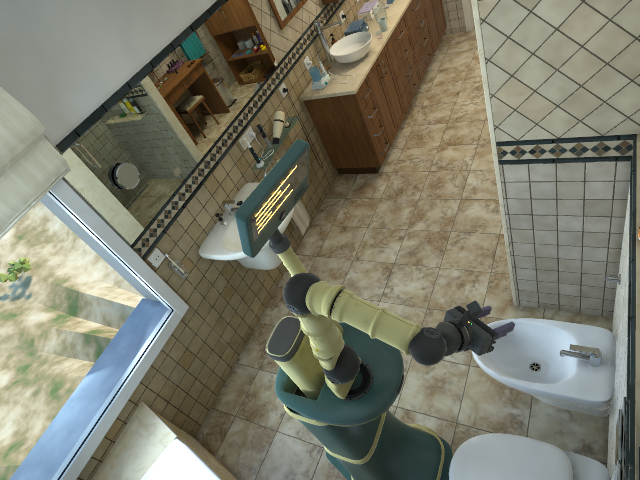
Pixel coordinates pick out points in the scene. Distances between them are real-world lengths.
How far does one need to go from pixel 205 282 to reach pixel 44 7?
163.3 centimetres

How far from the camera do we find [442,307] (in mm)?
2797

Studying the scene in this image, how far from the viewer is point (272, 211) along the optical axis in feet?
3.41

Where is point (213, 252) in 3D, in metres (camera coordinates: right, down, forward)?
(-0.642, 0.075, 2.681)

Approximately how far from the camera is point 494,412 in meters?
2.27

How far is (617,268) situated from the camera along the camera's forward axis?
2.10m

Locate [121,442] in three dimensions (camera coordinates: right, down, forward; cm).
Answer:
(-104.1, 106.2, 233.4)

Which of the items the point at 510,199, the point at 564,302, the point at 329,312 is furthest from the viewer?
the point at 564,302

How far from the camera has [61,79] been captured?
6.616ft

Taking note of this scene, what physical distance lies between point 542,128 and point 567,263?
822mm

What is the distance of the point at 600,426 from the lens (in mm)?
2062

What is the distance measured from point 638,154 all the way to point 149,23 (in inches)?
92.39

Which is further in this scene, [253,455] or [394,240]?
[394,240]

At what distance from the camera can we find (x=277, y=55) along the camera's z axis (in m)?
3.31

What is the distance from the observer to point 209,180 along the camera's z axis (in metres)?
2.81

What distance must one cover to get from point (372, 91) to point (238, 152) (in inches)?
51.22

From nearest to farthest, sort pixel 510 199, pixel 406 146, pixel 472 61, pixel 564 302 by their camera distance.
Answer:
pixel 510 199
pixel 564 302
pixel 406 146
pixel 472 61

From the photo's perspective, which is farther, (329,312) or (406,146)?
(406,146)

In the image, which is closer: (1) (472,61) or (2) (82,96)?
(2) (82,96)

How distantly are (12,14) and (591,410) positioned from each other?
117.96 inches

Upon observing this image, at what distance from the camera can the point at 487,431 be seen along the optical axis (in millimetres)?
2226

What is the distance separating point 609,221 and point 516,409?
1.02 meters

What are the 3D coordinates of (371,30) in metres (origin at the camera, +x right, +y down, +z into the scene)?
(0.458, -1.865, 3.959)
